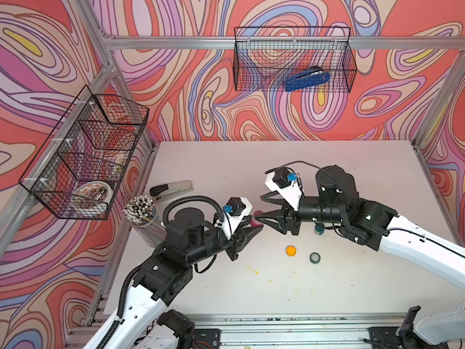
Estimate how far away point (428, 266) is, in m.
0.422
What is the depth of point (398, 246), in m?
0.483
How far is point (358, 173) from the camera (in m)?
1.123
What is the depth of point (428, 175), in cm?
118.2
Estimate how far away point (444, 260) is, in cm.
45.3
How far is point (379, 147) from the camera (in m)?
1.245
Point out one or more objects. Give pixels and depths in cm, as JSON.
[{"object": "grey stapler", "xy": [178, 186], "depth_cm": 105.8}]
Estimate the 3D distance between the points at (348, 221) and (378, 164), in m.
0.700
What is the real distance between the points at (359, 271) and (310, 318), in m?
0.210
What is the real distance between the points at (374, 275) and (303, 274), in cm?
22.1
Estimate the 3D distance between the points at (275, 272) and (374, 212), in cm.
45.4
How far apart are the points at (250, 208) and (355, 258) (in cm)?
48.1
